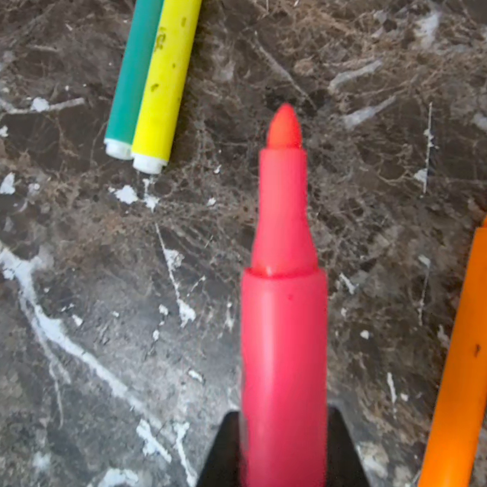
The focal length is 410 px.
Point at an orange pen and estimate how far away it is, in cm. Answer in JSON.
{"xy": [458, 416], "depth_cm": 14.2}
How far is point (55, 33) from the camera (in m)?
0.201
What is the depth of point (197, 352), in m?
0.174
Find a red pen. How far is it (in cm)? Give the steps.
Pixel: (285, 283)
Edges: (241, 335), (326, 335)
Apparent span = 326 − 241 = 85 px
Actual span ≈ 1.4 cm
Distance from the camera = focal length × actual span ÷ apparent span = 410 × 1.4 ÷ 85 = 6.8 cm
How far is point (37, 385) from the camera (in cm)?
18.5
